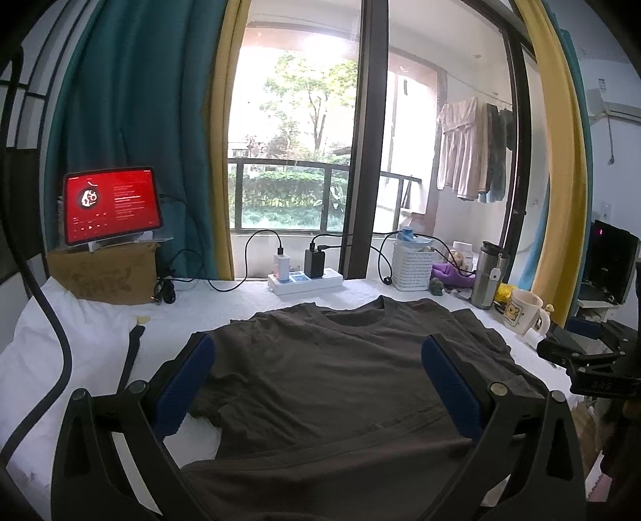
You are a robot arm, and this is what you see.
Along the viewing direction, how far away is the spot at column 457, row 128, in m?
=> 1.347
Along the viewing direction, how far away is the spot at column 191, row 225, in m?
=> 0.542
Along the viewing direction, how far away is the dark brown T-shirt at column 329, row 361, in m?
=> 0.363
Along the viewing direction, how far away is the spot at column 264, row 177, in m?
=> 1.551
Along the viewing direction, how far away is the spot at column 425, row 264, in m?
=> 0.618
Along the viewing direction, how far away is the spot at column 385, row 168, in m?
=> 2.416
